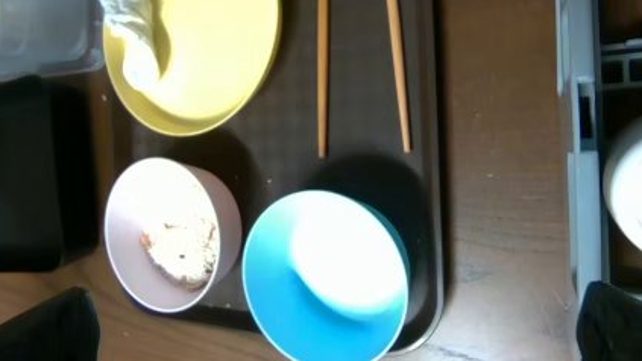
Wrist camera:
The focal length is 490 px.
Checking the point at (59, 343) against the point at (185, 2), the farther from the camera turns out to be the point at (185, 2).
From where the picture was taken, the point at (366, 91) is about 345 millimetres away.
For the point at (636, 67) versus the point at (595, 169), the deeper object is the point at (636, 67).
